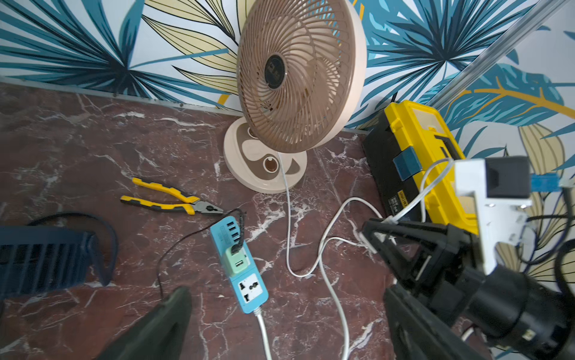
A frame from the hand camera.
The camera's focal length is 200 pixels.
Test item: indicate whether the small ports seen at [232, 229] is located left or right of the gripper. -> Left.
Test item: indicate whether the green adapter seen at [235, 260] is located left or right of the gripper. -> Left.
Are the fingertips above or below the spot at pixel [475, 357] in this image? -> Above.
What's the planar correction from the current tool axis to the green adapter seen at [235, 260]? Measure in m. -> Left: 0.082 m / down: 0.166 m.
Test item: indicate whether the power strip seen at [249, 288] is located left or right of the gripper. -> Left.
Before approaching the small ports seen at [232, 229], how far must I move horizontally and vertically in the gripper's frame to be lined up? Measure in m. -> Left: 0.106 m / down: 0.170 m.
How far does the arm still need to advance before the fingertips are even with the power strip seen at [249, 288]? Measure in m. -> 0.172 m.
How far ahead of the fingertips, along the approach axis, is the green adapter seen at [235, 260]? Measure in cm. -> 17.0 cm.
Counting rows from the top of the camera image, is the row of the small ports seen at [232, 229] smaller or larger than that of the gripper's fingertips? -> Smaller.
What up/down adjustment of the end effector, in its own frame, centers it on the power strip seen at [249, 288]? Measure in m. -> Down: 0.231 m.
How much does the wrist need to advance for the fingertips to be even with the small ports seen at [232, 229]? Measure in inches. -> 9.6 in.
